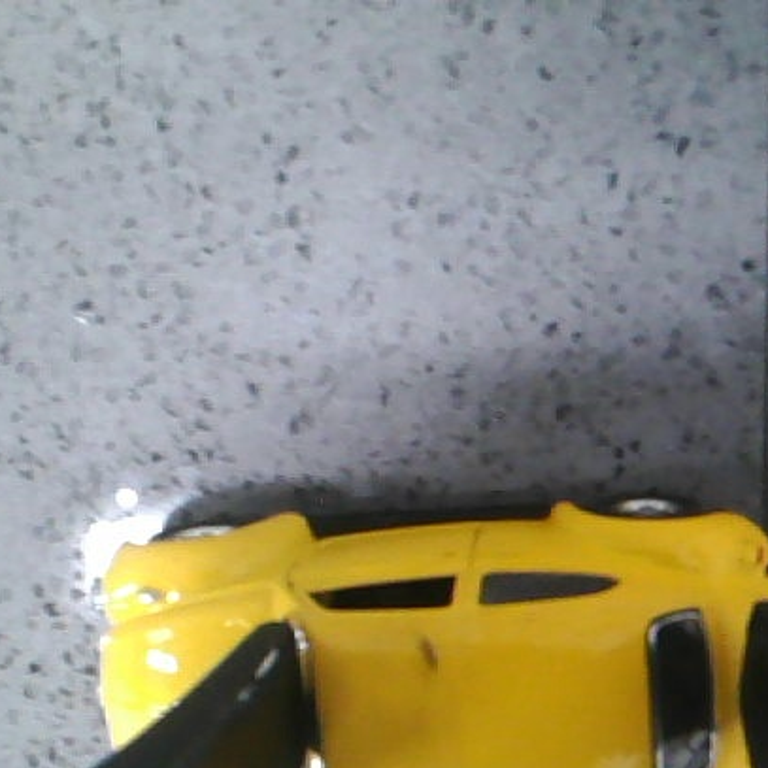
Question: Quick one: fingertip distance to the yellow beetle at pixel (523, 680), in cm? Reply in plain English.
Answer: The yellow beetle at pixel (523, 680) lies roughly 0.4 centimeters from the fingertips.

